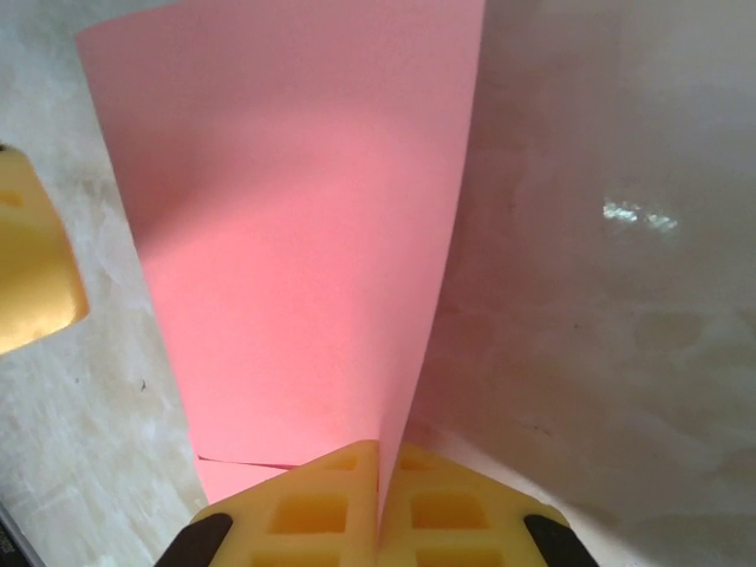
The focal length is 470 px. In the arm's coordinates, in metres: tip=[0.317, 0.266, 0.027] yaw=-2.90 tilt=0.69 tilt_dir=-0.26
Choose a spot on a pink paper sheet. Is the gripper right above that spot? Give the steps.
Pink paper sheet: pixel (287, 135)
Where the gripper would land: (428, 430)
Gap right in the picture ~ -0.037 m
Gap up in the picture ~ 0.070 m
Picture right, in the arm's axes = (cos(yaw), sin(yaw)) = (cos(-2.90), sin(-2.90)) = (-0.971, -0.239)
Picture up, in the arm's axes = (-sin(yaw), cos(yaw)) = (0.239, -0.971)
Move = gap right * picture right + gap up * picture up = -0.037 * (-0.971, -0.239) + 0.070 * (0.239, -0.971) = (0.053, -0.059) m
Goal = tip + move = (0.317, 0.266) + (0.053, -0.059) = (0.370, 0.207) m
Distance to move = sqrt(0.053**2 + (-0.059)**2) = 0.079 m
Lined up (within 0.02 m)? 0.079 >= 0.02, so no
